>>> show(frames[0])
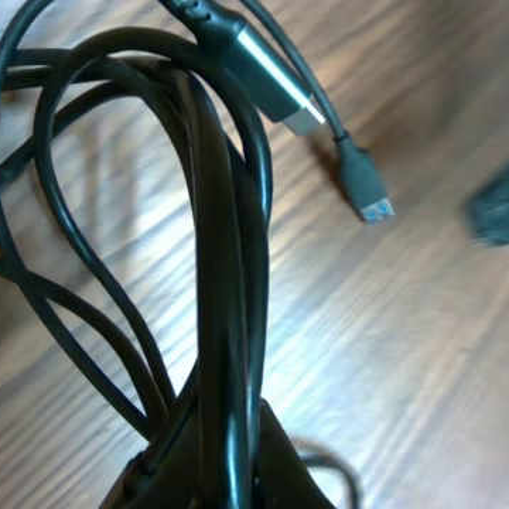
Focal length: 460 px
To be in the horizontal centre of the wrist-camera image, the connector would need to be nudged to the left.
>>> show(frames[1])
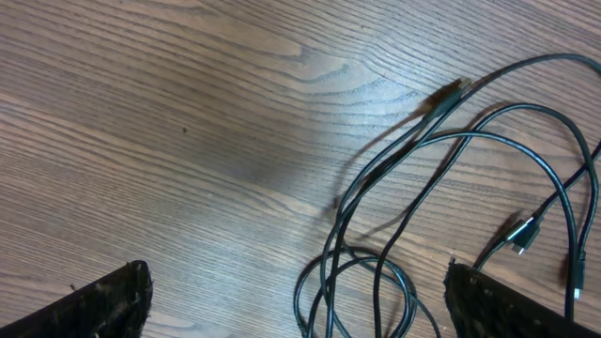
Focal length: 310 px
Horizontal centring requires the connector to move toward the left.
